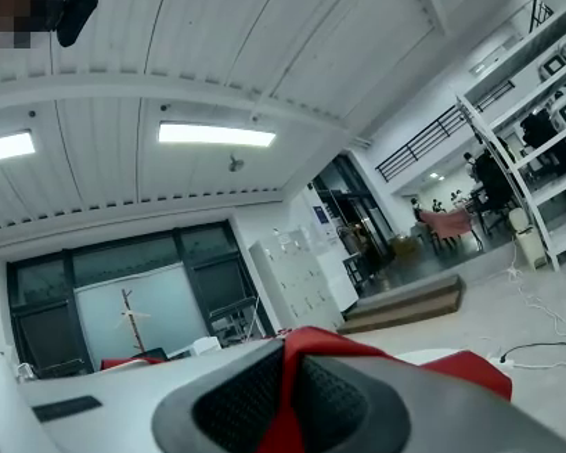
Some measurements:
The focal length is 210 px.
Question: Determine whether pixel (414, 337) is positioned at a distance of less than 1 meter from the camera. Yes or no?
Answer: no

Question: Is pixel (323, 322) in front of pixel (103, 198), as seen from the camera? Yes or no?
Answer: no

Question: Are the camera and pixel (242, 50) separated by more than 4 meters? Yes or no?
Answer: no

Question: Length of the straight line joining pixel (103, 198) and pixel (242, 50)?
Answer: 2.46 meters

Question: depth check: pixel (336, 114) vs pixel (251, 179), which is farther
Answer: pixel (251, 179)

Question: What distance is pixel (454, 335) from the camera at?
Answer: 1.38 meters

